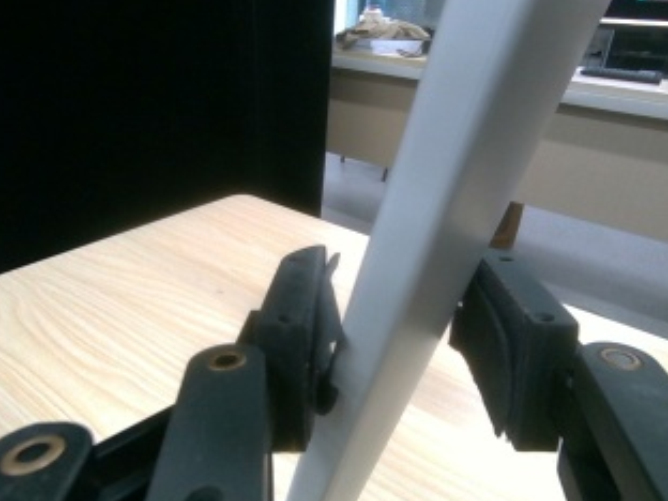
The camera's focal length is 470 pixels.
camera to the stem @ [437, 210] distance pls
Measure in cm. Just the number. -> 6.2
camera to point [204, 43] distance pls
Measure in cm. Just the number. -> 105.2
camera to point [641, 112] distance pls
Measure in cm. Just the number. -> 127.0
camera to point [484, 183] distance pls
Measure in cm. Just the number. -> 6.5
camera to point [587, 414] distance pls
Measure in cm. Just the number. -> 6.4
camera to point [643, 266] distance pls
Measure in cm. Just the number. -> 195.6
